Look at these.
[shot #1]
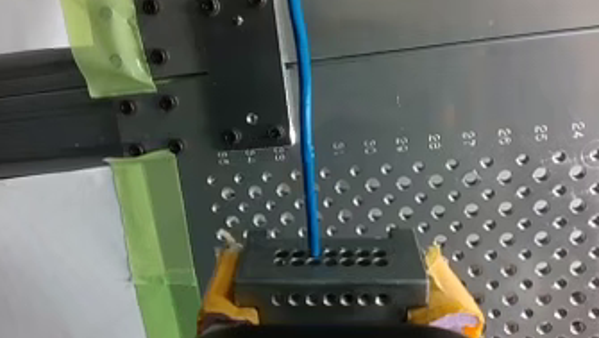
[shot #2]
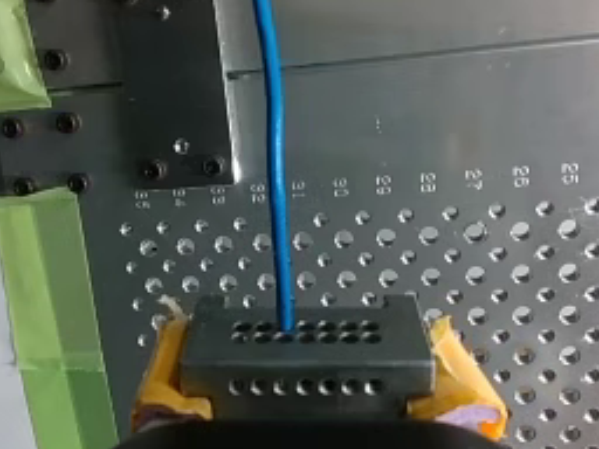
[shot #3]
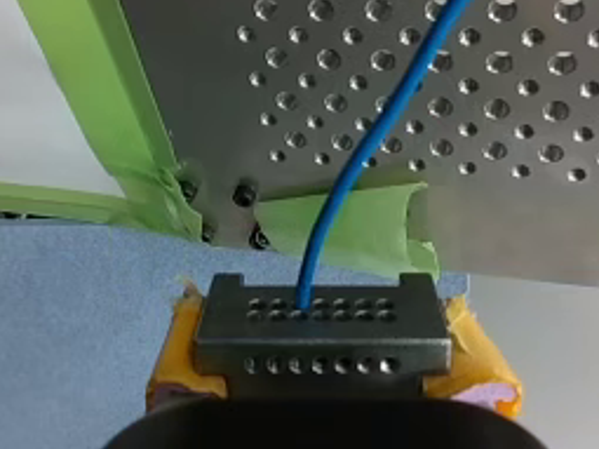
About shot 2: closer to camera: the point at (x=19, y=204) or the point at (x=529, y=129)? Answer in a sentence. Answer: Comparing the point at (x=19, y=204) and the point at (x=529, y=129), the smaller distance from the camera belongs to the point at (x=529, y=129).
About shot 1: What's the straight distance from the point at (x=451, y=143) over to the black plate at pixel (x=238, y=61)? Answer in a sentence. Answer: A straight line from the point at (x=451, y=143) to the black plate at pixel (x=238, y=61) would be 0.141 m long.
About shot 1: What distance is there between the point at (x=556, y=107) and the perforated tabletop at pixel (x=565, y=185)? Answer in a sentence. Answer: The perforated tabletop at pixel (x=565, y=185) lies at a distance from the point at (x=556, y=107) of about 0.046 m.
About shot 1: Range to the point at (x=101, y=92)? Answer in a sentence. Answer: The distance between the lens and the point at (x=101, y=92) is 0.375 m.
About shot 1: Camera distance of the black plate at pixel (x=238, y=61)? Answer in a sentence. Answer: The black plate at pixel (x=238, y=61) is at a depth of 0.343 m.
